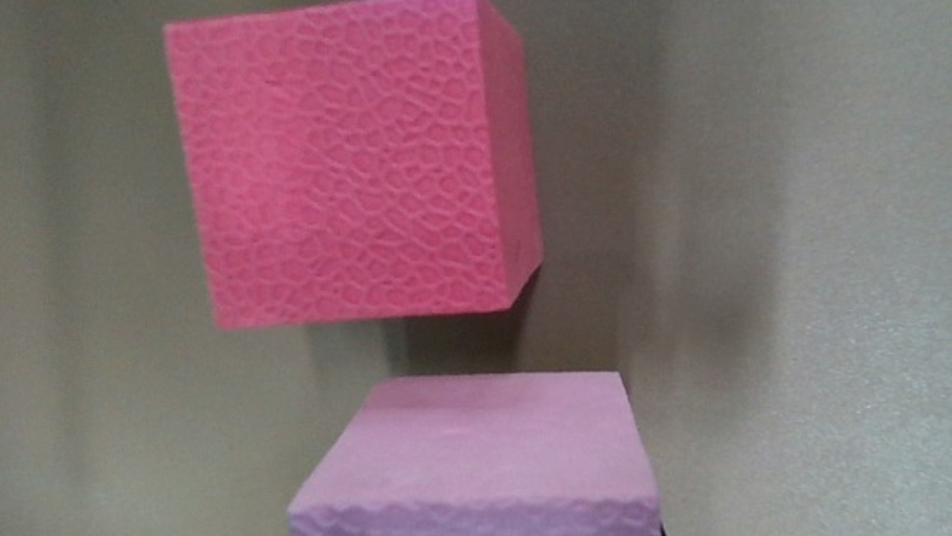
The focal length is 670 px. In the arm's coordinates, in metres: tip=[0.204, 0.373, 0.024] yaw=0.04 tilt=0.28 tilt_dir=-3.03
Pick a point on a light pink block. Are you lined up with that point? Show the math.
Light pink block: at (481, 531)
Going straight down, the gripper lands at: (498, 509)
Error right in the picture ≈ 0.016 m (measured in the arm's xy plane; from this camera angle, the point appears left of the landing spot)
Error up in the picture ≈ 0.025 m (measured in the arm's xy plane; from this camera angle, the point appears below the landing spot)
Picture right, in the arm's axes = (cos(yaw), sin(yaw)) = (cos(0.04), sin(0.04)) = (0.999, 0.040)
Picture up, in the arm's axes = (-sin(yaw), cos(yaw)) = (-0.040, 0.999)
Move = error right × picture right + error up × picture up = 0.016 × (0.999, 0.040) + 0.025 × (-0.040, 0.999) = (0.015, 0.026) m
Target = tip + move = (0.204, 0.373) + (0.015, 0.026) = (0.219, 0.399) m
Distance to move = √(0.015² + 0.026²) = 0.030 m
Lined up (within 0.02 m)? 0.030 ≥ 0.02, so no
